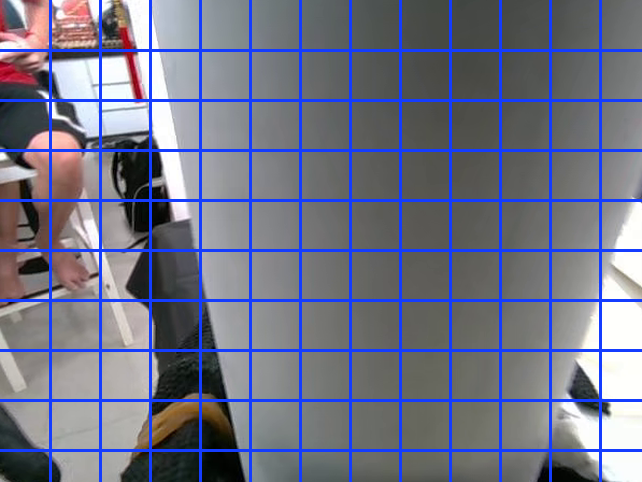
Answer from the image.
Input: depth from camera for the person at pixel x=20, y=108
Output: 37.2 inches
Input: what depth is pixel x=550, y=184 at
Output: 1.8 inches
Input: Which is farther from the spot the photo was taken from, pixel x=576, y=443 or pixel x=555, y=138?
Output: pixel x=576, y=443
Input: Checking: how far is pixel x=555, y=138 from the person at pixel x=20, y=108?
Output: 46.2 inches
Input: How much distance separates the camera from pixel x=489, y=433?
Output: 2.4 inches
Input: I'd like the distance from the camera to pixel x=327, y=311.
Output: 2.0 inches
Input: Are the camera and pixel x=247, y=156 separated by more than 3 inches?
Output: no
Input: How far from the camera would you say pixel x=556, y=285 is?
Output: 2.0 inches
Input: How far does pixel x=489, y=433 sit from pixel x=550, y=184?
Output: 1.4 inches
